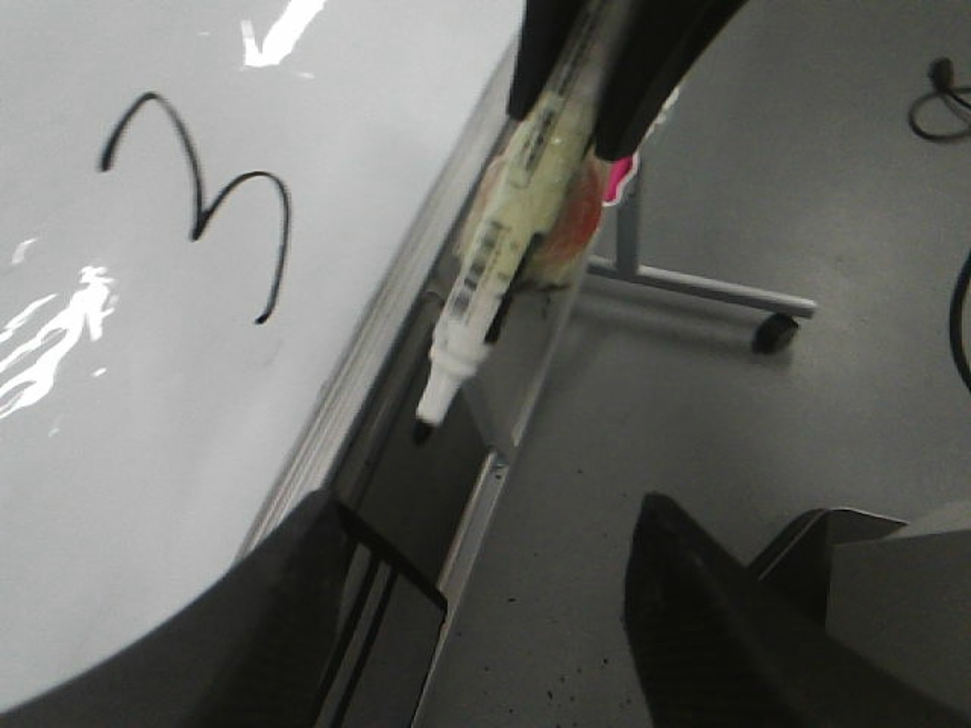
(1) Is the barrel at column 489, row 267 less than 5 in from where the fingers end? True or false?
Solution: true
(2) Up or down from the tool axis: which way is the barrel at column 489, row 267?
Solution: up
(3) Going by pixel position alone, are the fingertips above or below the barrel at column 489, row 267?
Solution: below
